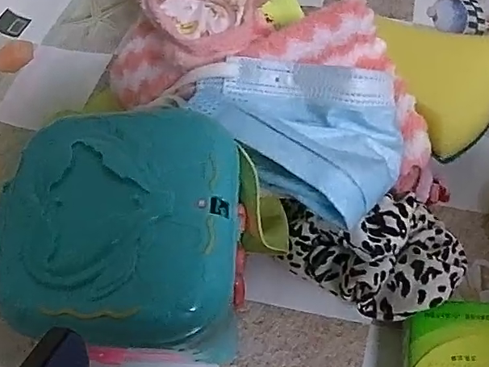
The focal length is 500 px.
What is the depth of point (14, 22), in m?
0.306
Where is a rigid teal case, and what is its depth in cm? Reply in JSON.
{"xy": [111, 227], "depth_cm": 14.2}
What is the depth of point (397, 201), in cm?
19.8
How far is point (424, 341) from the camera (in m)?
0.187
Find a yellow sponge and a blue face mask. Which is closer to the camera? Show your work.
Yellow sponge: at (450, 81), depth ≈ 21.9 cm
Blue face mask: at (321, 130), depth ≈ 19.0 cm
Compare the depths: 19.0 < 21.9
Closer to the camera: blue face mask
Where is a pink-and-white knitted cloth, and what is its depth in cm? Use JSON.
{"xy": [297, 37], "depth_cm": 20.4}
